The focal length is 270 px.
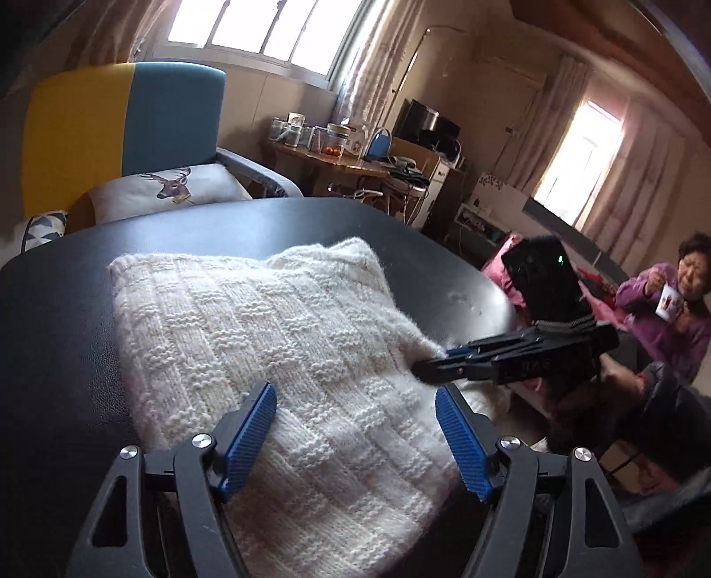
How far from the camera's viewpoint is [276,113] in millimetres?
1130

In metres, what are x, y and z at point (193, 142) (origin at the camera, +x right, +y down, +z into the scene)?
(-0.571, -0.596, 0.699)

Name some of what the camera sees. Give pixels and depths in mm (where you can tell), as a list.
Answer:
- black leather table [67, 356]
- cream knitted sweater [285, 338]
- cluttered wooden desk [347, 165]: 1099 mm
- deer cushion [169, 191]: 575 mm

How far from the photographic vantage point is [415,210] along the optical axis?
199.7 cm

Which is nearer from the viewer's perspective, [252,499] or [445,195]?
[252,499]

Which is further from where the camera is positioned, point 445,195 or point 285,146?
point 445,195

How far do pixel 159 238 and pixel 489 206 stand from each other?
2797 millimetres

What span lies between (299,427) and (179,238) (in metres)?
0.34

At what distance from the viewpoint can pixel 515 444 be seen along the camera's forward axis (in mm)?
70

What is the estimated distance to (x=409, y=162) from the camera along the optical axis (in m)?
1.68

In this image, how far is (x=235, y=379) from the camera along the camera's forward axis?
12.3 centimetres

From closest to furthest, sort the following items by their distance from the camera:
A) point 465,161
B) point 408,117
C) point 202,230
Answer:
point 202,230, point 408,117, point 465,161

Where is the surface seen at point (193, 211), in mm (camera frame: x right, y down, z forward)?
(-284, -173, 395)

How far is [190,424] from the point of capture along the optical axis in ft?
0.32

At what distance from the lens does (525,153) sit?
6.645 feet

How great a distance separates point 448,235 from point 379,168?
4.706ft

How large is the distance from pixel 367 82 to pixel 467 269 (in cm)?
136.2

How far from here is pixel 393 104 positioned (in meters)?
1.57
